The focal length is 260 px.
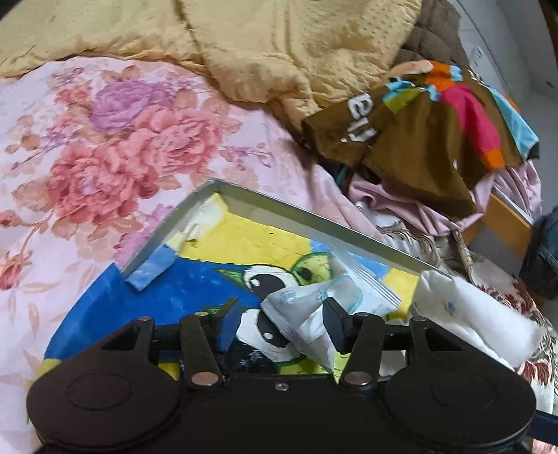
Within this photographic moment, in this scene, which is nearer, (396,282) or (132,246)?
(132,246)

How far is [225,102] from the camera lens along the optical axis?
0.397 m

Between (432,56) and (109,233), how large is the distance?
2.345ft

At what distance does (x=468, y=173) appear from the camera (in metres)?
0.343

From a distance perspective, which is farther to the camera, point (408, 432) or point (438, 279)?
point (438, 279)

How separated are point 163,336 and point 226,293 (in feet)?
0.376

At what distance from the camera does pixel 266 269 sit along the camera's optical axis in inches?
8.95

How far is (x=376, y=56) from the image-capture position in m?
0.431

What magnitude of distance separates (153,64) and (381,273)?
48.7cm

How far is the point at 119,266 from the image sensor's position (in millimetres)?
190

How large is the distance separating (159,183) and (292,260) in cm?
18.0

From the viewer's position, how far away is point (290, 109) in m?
0.426

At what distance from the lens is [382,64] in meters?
0.438

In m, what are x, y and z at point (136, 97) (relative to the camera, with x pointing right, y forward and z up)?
(-0.225, 0.313, 0.222)

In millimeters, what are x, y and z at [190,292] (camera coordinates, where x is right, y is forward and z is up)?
(-69, 188, -39)

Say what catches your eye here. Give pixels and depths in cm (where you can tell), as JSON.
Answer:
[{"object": "metal tray", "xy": [314, 217], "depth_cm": 25.5}, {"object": "dark sock", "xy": [251, 360]}, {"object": "floral sheet", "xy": [87, 157], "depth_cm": 24.2}, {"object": "white cloth", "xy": [471, 314], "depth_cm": 13.8}, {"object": "tissue packet", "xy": [306, 301], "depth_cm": 17.9}, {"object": "beige quilt", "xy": [279, 52]}]

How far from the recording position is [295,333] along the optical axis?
17.4 centimetres

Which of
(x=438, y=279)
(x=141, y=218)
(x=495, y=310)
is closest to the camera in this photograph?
(x=495, y=310)
